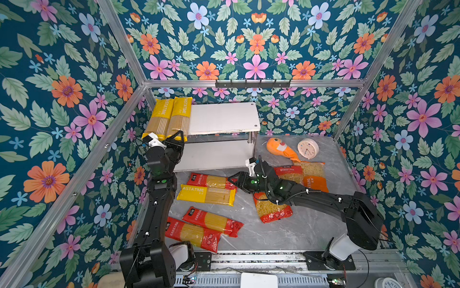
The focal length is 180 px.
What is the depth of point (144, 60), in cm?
87.0
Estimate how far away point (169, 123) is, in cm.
77.8
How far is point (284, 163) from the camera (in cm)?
108.0
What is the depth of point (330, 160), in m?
1.103
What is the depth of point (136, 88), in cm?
91.9
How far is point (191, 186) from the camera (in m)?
0.965
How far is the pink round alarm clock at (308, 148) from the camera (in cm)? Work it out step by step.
Physical size ≈ 12.4 cm
Opposite edges: (301, 140), (316, 155)
Size in the image = √((316 - 301)² + (155 - 140)²) = 21 px
Depth = focal length · physical size / size in the image = 180 · 12.4 / 21 = 106.3 cm
